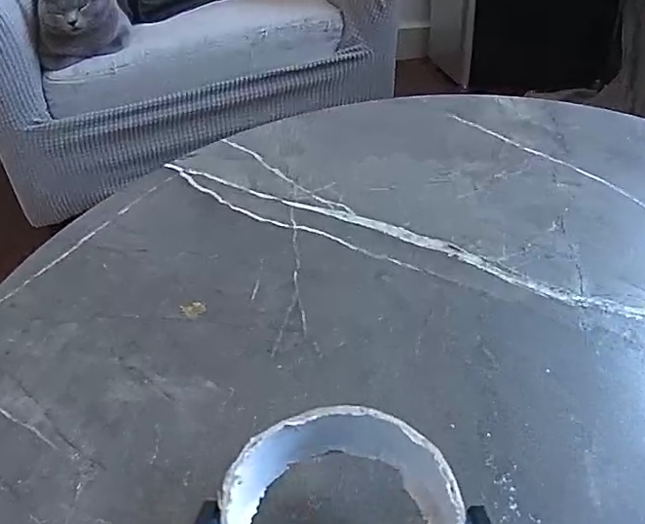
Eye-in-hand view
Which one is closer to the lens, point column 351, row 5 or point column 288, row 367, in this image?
point column 288, row 367
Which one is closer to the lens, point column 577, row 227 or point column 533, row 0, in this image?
point column 577, row 227
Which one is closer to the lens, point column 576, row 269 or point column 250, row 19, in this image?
point column 576, row 269
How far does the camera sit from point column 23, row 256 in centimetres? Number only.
108.1
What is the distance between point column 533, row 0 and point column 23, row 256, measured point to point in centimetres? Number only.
129.8
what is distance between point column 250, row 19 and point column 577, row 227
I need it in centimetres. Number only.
81.1
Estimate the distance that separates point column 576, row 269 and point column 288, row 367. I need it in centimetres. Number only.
10.8
